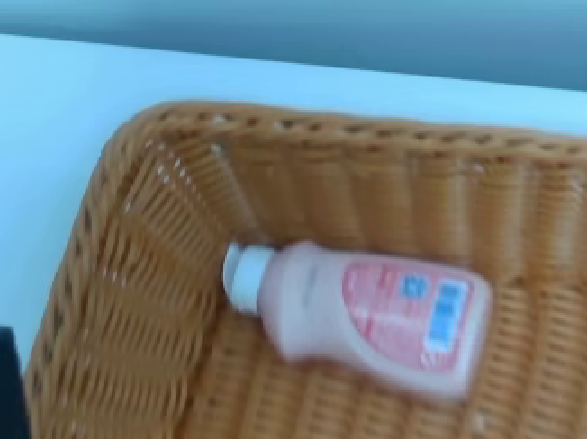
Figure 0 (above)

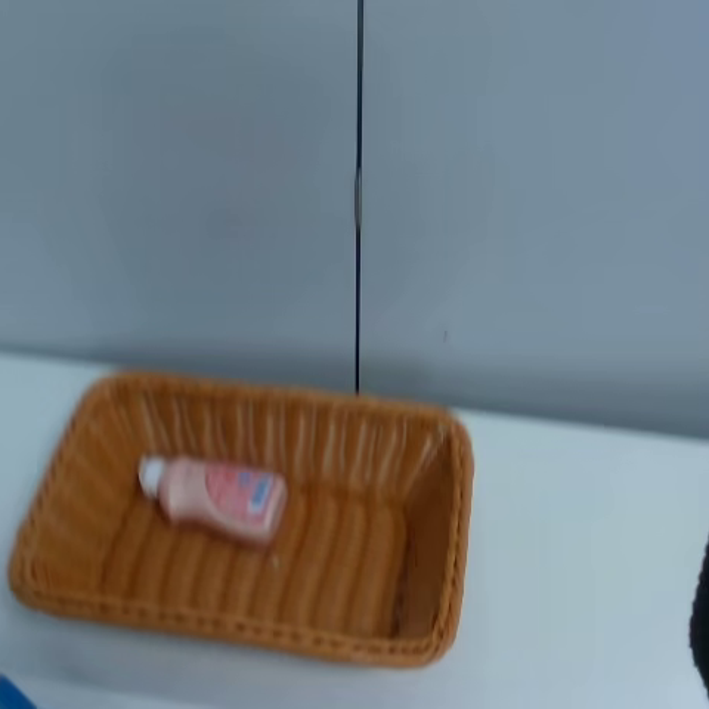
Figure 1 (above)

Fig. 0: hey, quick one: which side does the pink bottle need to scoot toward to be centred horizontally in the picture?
left
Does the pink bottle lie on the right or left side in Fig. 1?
left
